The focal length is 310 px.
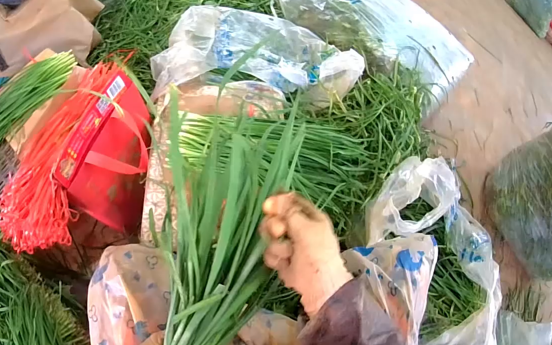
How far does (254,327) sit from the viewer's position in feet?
1.471

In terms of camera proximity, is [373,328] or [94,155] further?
[94,155]

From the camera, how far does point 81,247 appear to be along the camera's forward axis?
32.19 inches

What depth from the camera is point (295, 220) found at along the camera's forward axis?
33.2cm

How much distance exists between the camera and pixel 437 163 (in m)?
0.781

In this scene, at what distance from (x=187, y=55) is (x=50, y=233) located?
559mm

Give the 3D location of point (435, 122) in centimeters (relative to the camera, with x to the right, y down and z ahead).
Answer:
(73.5, -24.3, 125.4)

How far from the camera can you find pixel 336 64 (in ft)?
2.581

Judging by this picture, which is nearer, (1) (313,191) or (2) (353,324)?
(2) (353,324)

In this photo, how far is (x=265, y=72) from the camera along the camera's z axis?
803 mm

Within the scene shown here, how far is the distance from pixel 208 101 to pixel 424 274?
62.1cm

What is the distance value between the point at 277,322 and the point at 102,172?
0.472 meters

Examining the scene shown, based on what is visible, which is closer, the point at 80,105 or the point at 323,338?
the point at 323,338

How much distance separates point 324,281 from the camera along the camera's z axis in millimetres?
307

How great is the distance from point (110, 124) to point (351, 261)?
0.563m

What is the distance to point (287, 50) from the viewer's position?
3.185ft

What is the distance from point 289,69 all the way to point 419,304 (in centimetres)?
68.2

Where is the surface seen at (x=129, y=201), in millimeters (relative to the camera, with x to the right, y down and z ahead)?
(-398, 75, 770)

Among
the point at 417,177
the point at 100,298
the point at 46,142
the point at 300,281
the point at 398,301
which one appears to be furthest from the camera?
the point at 417,177

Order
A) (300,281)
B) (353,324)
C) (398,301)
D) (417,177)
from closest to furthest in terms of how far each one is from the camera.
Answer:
(353,324), (300,281), (398,301), (417,177)

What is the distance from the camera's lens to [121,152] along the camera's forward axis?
65.5 cm

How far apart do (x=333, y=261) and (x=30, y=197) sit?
523 mm

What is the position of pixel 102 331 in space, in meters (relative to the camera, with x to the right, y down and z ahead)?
(-0.256, 0.242, 0.367)
